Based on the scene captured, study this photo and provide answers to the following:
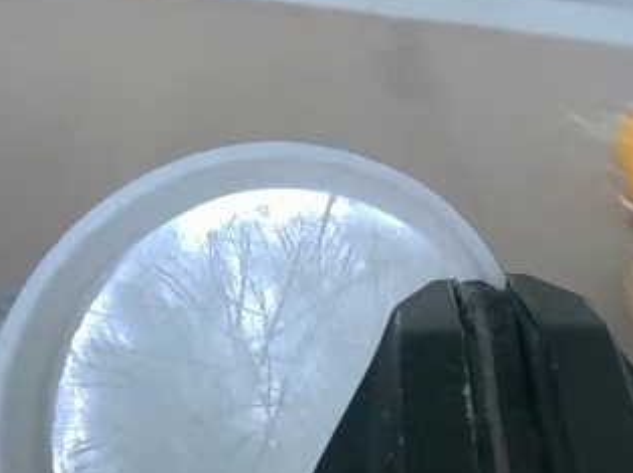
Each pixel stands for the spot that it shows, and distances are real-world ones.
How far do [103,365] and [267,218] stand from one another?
0.102 ft

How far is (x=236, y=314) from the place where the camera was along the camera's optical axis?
11.7cm

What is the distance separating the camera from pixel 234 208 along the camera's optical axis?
0.399 ft

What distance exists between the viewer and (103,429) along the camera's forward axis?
4.52 inches

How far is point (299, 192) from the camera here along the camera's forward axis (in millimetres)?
121

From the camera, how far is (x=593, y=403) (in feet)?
0.21

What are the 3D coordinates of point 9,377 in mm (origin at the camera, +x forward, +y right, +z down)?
(112, -41, 19)

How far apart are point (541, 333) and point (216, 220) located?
0.06 meters

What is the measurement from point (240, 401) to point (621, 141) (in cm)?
52.2

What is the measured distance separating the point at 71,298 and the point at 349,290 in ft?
0.13

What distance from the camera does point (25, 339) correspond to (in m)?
0.11

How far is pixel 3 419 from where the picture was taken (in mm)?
110

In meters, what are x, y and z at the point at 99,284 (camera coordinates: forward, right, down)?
(0.120, -0.031, 0.007)

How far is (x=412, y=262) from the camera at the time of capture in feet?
0.37

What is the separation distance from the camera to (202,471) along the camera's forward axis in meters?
0.11

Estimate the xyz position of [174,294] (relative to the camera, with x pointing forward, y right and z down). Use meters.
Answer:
(0.119, -0.020, 0.008)

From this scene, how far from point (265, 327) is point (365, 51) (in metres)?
0.61
